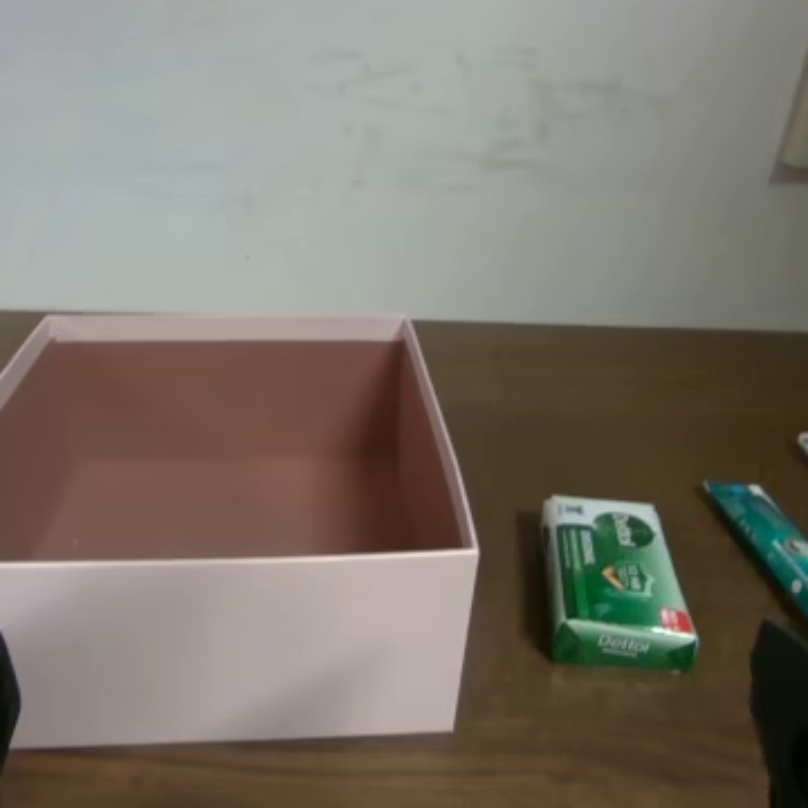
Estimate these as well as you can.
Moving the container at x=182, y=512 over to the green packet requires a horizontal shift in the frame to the right.
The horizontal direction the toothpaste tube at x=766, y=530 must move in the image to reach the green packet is left.
